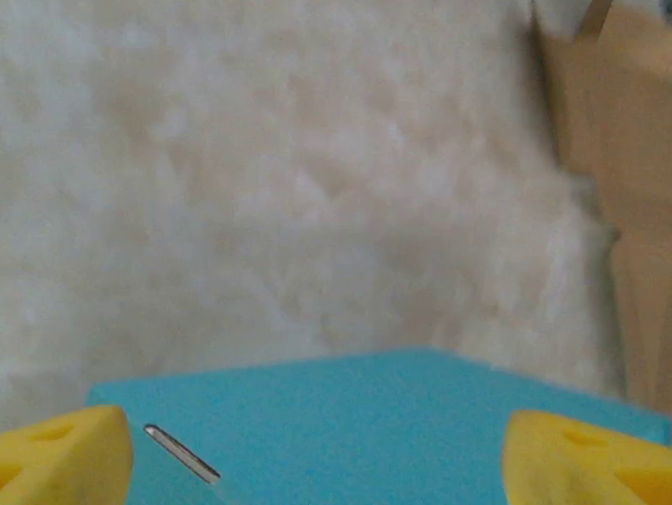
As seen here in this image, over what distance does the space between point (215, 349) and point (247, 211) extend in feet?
0.264

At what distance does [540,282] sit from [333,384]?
0.765 ft

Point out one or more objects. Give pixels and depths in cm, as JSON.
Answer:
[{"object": "box", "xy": [363, 454], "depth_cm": 17.0}]

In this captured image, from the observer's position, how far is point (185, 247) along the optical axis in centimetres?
28.8

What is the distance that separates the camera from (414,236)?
0.367 m

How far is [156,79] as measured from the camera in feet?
0.997

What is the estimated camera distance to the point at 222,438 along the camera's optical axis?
17.5 cm

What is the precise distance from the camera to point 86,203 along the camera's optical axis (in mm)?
268

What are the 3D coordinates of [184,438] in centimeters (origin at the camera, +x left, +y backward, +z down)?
(4.8, -17.2, 5.9)

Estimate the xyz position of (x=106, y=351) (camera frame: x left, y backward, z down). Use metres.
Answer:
(0.110, -0.256, 0.047)

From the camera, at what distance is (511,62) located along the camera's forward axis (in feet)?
1.548

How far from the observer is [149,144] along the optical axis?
292 millimetres

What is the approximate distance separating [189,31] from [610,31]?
1.358 ft

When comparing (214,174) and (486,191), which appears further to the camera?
(486,191)

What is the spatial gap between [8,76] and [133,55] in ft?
0.218

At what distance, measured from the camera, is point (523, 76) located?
0.475 m

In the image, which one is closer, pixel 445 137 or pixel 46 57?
pixel 46 57

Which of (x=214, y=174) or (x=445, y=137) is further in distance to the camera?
(x=445, y=137)
